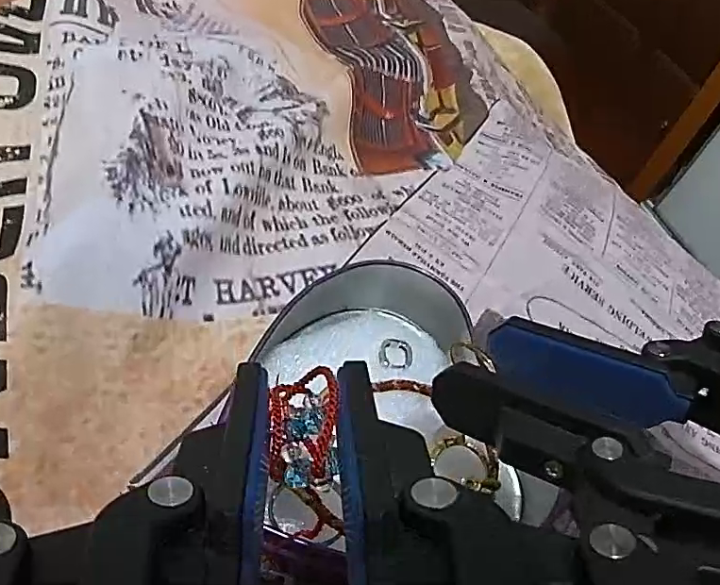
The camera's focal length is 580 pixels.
Distance of pixel column 361, row 137 from the lens? Answer in a sentence.
Answer:
The camera sees pixel column 361, row 137 at a depth of 285 mm.
Could you figure out which of pixel column 713, row 0 and pixel column 625, row 23 is farther away? Answer in a sentence.
Answer:
Depth comparison of pixel column 713, row 0 and pixel column 625, row 23: the farther is pixel column 625, row 23.
Do you think pixel column 422, row 155 or pixel column 66, row 329 is closer to the camera? Answer in a sentence.
Answer:
Between pixel column 422, row 155 and pixel column 66, row 329, the lens is nearest to pixel column 66, row 329.
Any idea how far pixel column 713, row 0 is from pixel column 422, row 155? Answer in a sentence.
Answer:
The Euclidean distance from pixel column 713, row 0 to pixel column 422, row 155 measures 1701 mm.
pixel column 698, row 385 further than 300 mm from cam
Answer:
no
